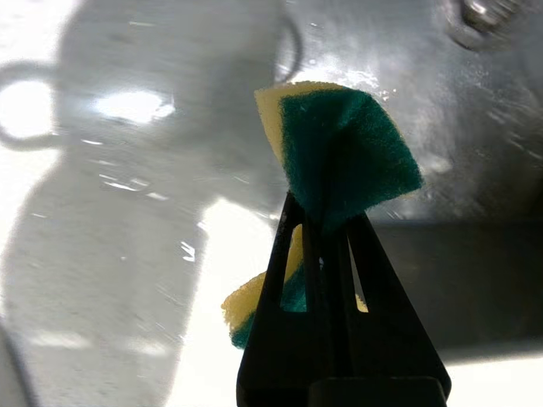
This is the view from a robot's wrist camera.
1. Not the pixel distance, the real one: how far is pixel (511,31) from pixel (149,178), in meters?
approximately 0.423 m
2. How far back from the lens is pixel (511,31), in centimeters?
approximately 40.7 cm
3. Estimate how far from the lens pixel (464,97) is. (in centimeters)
approximately 42.9 cm
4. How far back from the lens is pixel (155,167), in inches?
approximately 8.5 in
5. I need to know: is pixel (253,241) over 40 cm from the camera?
no
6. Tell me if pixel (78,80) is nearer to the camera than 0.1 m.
no
